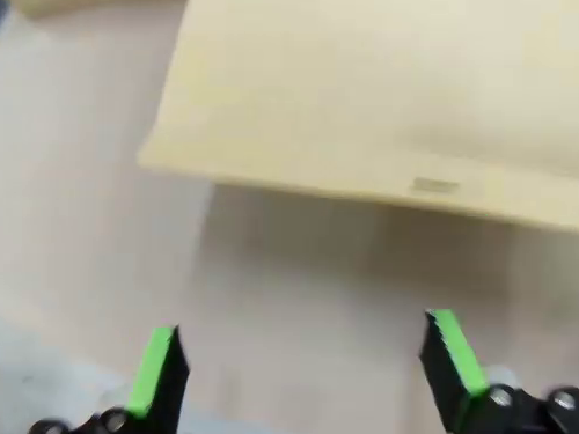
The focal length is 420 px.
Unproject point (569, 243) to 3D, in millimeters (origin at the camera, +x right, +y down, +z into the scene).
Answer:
(164, 15, 208)

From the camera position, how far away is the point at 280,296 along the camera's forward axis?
0.225 metres

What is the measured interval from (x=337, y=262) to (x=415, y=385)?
79 millimetres

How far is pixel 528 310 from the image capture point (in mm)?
200

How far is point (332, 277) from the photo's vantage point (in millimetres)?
224

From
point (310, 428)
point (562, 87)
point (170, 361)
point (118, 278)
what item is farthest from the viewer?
point (118, 278)

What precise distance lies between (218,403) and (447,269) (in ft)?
0.474

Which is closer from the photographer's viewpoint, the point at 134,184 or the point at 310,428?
the point at 310,428

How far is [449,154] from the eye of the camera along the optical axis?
0.139 metres

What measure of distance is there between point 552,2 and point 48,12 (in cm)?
42.8

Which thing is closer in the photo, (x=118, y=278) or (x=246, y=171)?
(x=246, y=171)

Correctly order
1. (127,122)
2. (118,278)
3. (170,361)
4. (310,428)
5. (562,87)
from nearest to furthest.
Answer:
(170,361) < (562,87) < (310,428) < (118,278) < (127,122)

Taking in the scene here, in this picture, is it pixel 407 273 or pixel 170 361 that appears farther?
pixel 407 273

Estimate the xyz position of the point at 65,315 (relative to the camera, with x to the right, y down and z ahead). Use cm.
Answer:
(-14.5, 6.4, 24.1)

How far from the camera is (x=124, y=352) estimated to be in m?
0.228

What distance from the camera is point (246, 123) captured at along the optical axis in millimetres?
159

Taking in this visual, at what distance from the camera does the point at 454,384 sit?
0.332 feet

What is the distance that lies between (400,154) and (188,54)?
0.105 meters

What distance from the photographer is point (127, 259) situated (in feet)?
0.808

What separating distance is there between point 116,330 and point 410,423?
0.578 feet

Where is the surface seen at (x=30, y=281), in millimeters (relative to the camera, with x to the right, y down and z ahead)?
(-181, 45, 253)

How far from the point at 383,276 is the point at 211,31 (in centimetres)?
15.1

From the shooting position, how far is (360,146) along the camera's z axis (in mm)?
147
